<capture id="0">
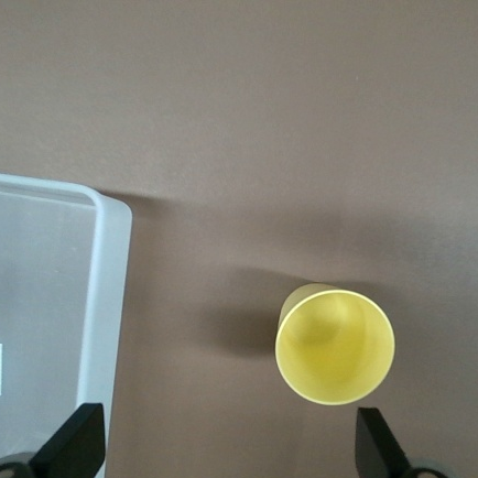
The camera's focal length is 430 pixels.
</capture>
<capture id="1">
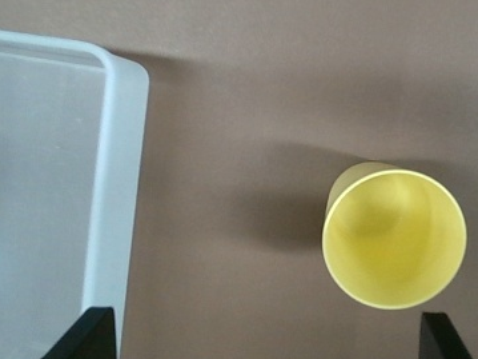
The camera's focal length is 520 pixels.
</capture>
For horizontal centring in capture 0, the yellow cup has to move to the left.
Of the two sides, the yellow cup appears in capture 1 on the right.
